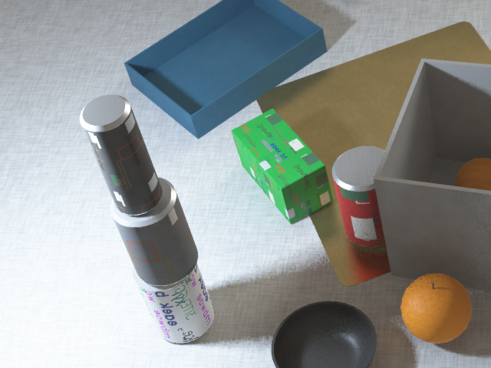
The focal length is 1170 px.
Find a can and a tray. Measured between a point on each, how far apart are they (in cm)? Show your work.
Can: pixel (159, 240), depth ~ 126.4 cm
Tray: pixel (225, 60), depth ~ 174.1 cm
Difference in the image plane ~ 25.2 cm
Depth difference = 174.1 - 126.4 = 47.7 cm
Total distance = sqrt(difference in the image plane**2 + depth difference**2) = sqrt(25.2**2 + 47.7**2) = 53.9 cm
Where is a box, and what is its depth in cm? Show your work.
Location: (282, 165)
Edge pixels: (247, 122), (319, 208)
Apparent span = sqrt((319 - 247)**2 + (208 - 122)**2) = 112 px
Physical span ~ 15.0 cm
Distance = focal length * physical span / apparent span = 1170 * 15.0 / 112 = 156.7 cm
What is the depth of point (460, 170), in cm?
142.3
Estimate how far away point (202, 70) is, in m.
1.74
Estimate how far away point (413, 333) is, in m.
1.31
